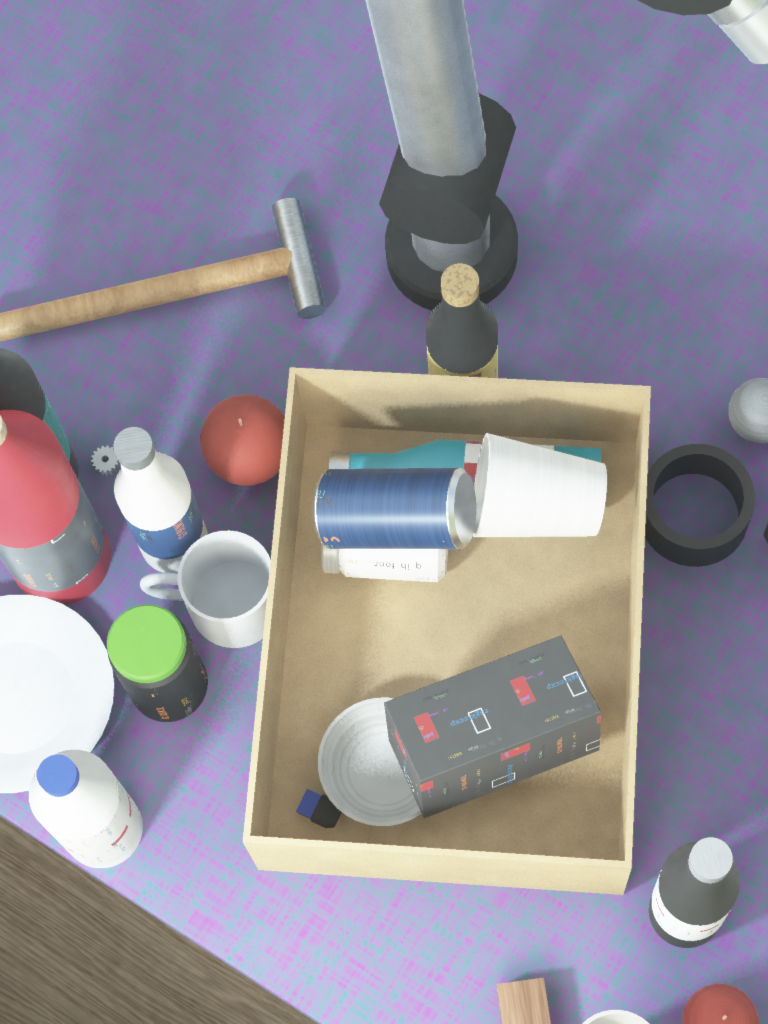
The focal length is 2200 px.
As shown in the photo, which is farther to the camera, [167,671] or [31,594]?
[31,594]

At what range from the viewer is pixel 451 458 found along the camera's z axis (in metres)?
1.864

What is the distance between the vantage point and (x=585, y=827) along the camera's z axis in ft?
5.950

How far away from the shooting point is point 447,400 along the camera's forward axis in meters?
1.865

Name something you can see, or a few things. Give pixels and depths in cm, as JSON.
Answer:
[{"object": "can", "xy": [394, 508], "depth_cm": 176.6}]

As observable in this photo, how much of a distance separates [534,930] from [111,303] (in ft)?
2.190

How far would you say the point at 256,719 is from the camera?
1737 millimetres

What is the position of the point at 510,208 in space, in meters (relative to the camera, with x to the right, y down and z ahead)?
(0.116, -0.277, 2.010)

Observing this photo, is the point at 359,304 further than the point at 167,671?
Yes

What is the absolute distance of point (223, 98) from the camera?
81.22 inches

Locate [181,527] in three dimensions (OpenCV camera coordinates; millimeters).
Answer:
(-167, 13, 1817)

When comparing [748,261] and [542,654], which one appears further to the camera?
[748,261]

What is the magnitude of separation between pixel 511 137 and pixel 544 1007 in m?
0.713

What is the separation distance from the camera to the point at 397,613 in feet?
6.178

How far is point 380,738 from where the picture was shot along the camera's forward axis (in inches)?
72.56

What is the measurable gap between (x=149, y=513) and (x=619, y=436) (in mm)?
424

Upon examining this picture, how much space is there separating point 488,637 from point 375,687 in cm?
10.5

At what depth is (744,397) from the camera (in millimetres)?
1882
